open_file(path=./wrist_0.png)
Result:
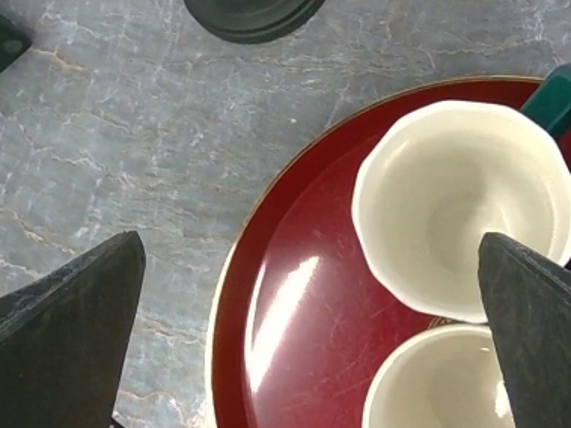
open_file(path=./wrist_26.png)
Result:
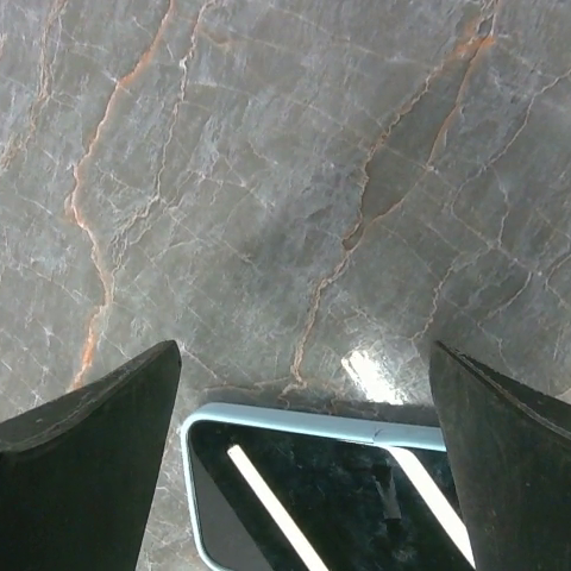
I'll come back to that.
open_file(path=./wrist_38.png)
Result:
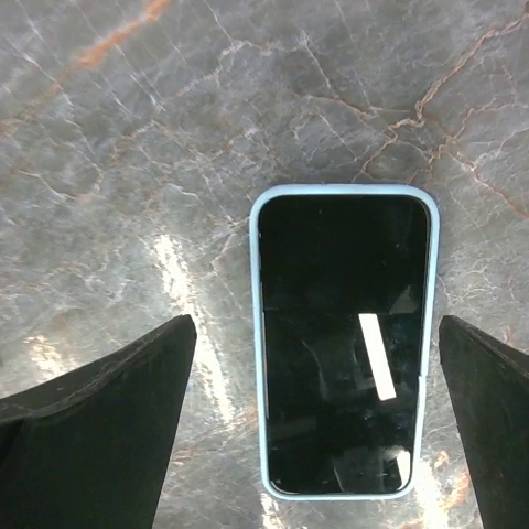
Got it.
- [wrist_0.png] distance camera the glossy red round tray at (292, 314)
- 0.344 m.
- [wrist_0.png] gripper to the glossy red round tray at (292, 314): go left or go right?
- Left.
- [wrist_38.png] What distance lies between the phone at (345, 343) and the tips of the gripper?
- 0.040 m.
